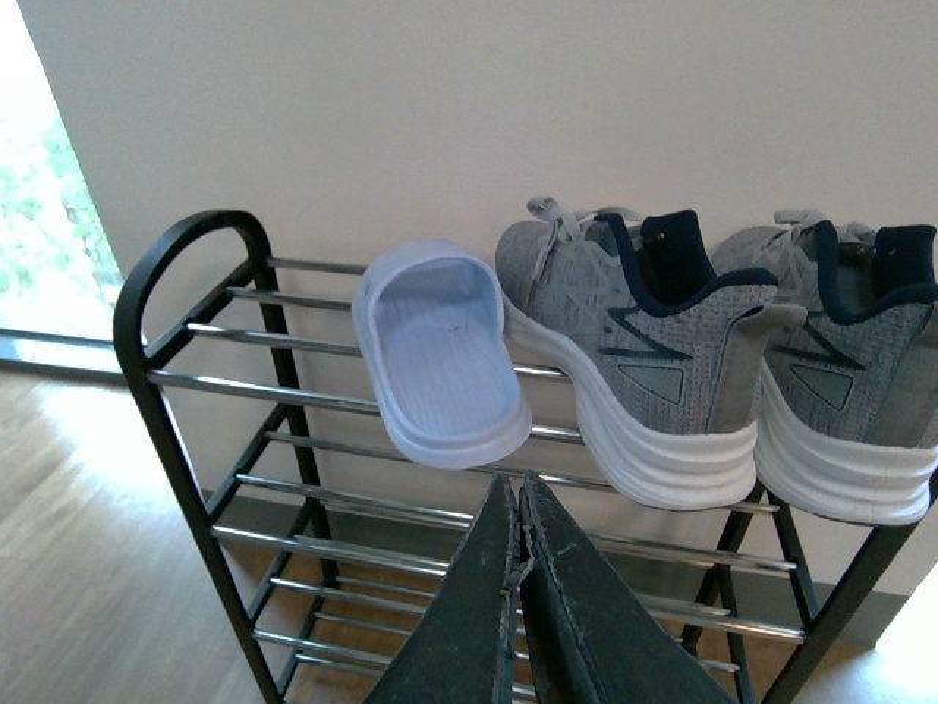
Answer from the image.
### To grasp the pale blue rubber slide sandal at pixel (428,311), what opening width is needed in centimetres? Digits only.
8.9

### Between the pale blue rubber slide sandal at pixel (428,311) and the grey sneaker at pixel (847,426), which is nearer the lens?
grey sneaker

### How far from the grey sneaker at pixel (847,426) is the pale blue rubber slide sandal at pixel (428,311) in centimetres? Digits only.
27.7

